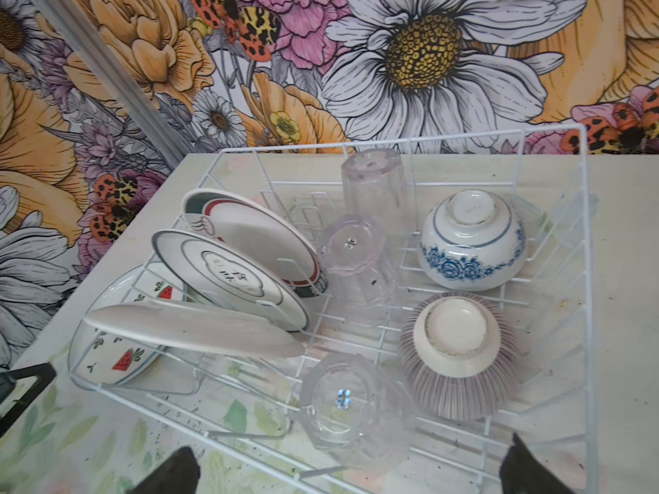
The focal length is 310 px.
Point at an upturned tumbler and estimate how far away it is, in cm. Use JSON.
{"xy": [353, 410], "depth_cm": 21.7}
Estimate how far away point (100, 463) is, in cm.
39.0
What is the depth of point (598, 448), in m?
0.253
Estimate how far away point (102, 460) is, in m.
0.392
